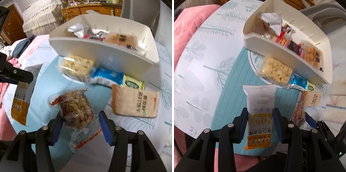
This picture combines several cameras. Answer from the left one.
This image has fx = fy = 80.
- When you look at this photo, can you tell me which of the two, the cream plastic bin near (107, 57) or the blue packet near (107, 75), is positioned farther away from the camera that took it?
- That's the blue packet.
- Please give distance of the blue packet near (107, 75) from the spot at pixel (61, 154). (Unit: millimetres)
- Around 221 mm.
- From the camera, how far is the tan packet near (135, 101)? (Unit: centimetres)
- 14.2 cm or so.
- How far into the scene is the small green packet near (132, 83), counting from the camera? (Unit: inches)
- About 6.3 in from the camera.
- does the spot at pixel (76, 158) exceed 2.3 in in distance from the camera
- yes
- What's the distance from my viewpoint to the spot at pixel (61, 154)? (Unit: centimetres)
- 13.6 cm from the camera.
